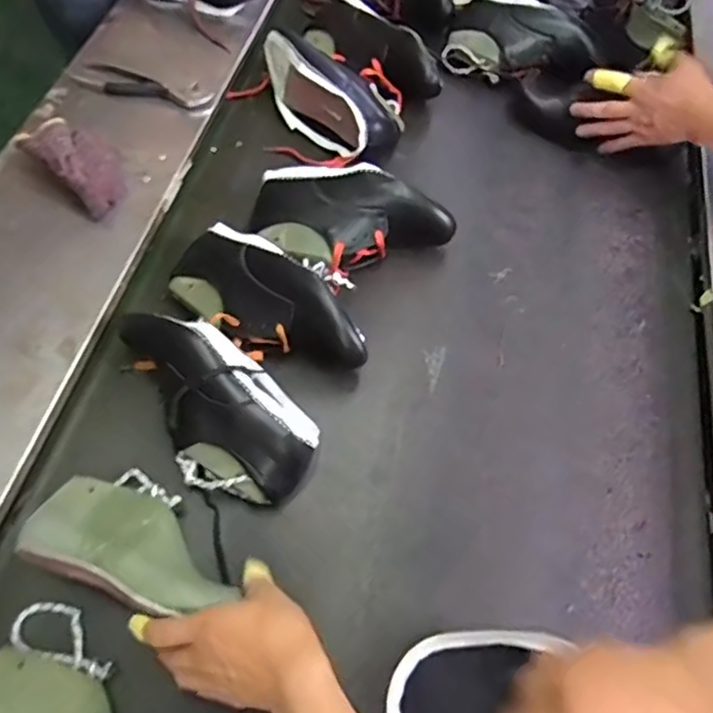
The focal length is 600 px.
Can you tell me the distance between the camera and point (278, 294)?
2.097 ft

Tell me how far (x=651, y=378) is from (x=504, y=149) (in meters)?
0.395

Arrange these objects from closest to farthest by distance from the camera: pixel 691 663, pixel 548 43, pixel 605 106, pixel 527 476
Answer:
pixel 691 663
pixel 527 476
pixel 605 106
pixel 548 43

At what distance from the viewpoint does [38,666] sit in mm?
502

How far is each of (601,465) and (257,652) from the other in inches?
16.38

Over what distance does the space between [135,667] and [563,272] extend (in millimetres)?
656

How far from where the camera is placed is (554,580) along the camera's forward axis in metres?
0.589

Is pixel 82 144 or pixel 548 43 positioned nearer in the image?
pixel 82 144

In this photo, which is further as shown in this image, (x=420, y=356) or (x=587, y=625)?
(x=420, y=356)

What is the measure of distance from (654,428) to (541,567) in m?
0.215

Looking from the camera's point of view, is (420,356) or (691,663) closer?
(691,663)

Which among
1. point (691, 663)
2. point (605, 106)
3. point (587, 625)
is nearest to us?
point (691, 663)

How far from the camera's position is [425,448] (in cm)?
64.4

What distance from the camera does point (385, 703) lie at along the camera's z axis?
52.2cm

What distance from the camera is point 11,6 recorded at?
181.3 cm

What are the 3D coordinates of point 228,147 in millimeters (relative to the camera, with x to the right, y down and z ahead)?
(-180, -293, 837)

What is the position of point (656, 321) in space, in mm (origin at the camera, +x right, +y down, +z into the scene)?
(375, -44, 747)

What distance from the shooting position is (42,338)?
2.071 ft

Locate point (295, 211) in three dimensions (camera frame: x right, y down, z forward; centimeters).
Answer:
(-7.4, -17.6, 72.7)

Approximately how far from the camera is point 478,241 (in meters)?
0.791

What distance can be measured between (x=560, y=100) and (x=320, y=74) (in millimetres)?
345

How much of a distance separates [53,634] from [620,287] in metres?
0.733

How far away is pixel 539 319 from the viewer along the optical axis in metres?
0.738
